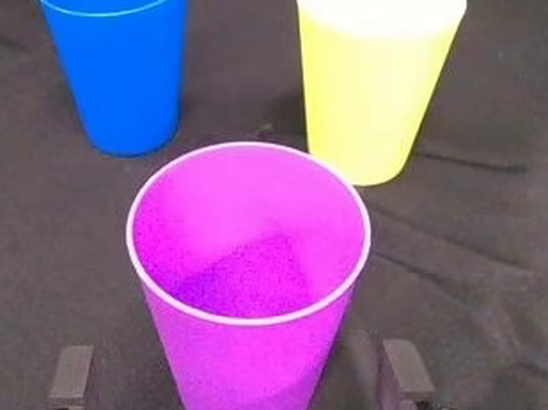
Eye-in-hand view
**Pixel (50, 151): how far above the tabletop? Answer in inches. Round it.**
0

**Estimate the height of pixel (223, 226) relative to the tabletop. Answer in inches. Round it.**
2

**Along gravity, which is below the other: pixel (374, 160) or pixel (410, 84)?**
pixel (374, 160)

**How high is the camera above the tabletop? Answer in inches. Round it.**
9

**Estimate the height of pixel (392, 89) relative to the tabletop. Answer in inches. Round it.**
2

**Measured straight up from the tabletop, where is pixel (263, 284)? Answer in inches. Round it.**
1

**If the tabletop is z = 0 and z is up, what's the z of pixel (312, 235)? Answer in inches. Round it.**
2

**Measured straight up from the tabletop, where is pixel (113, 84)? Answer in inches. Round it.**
2

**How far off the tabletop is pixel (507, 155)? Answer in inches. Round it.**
0

